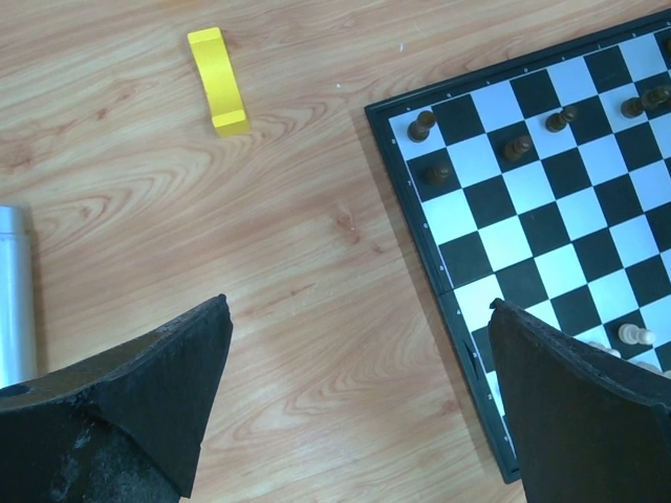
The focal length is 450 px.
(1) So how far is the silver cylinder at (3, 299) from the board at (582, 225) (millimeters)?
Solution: around 434mm
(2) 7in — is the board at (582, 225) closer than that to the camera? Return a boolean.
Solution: false
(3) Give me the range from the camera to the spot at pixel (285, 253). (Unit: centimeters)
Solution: around 36.5cm
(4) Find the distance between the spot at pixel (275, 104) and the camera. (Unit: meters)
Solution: around 0.373m
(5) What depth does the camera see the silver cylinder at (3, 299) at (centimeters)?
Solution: around 32.2cm
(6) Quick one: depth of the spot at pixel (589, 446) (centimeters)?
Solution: around 8.2cm
